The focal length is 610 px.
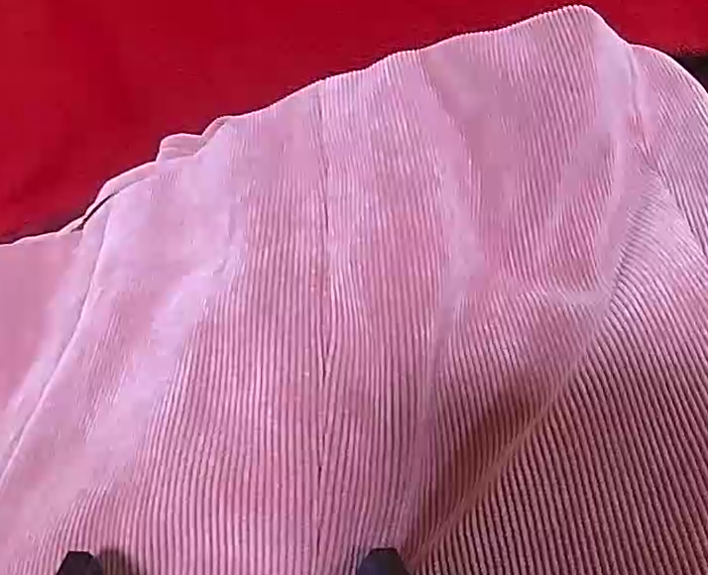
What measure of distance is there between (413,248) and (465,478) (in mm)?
69

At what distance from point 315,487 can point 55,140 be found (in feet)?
1.310

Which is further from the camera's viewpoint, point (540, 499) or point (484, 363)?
point (484, 363)

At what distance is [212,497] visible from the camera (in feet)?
0.430

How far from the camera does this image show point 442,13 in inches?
13.04

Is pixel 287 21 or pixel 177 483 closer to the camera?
pixel 177 483

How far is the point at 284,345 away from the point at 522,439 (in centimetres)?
6.6

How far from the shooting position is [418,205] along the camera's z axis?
0.591 feet

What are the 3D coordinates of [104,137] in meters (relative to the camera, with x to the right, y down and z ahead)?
(-0.176, -0.116, 0.411)

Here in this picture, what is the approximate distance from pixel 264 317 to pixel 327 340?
0.066 ft

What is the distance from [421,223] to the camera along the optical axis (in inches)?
6.91

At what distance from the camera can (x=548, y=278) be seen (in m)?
0.153

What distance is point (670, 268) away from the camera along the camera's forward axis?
137 millimetres

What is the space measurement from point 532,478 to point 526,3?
289mm

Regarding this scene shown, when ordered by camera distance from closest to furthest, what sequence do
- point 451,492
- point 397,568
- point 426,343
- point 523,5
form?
point 397,568 → point 451,492 → point 426,343 → point 523,5

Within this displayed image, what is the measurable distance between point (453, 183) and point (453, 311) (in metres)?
0.047

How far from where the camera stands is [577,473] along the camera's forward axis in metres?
0.116

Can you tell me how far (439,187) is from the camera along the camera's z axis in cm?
18.2

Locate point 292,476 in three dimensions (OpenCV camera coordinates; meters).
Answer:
(-0.014, 0.043, 0.133)

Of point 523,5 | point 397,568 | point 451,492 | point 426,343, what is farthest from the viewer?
point 523,5

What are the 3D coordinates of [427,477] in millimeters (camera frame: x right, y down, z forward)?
(17, 41, 129)

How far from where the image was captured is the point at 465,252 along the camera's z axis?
0.166 meters
